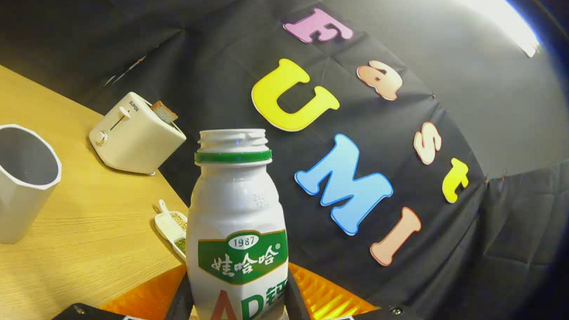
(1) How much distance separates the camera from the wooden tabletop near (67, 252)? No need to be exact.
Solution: 7 in or so.
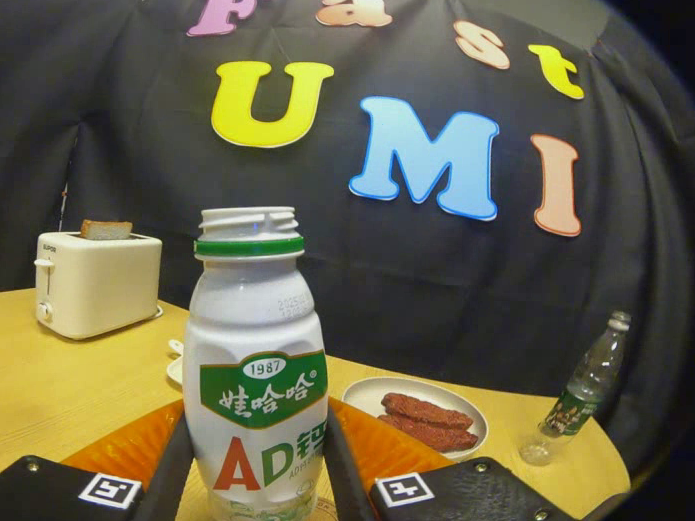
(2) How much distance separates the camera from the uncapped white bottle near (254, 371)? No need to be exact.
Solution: 4 in or so.
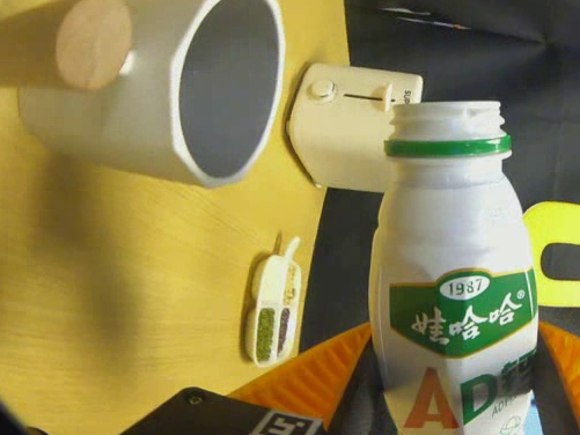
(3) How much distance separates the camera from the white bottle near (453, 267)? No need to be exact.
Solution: 4 in or so.
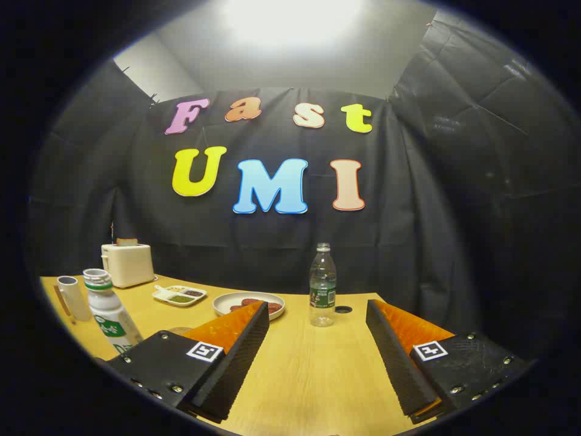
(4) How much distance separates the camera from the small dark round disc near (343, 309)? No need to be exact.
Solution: 19 in or so.
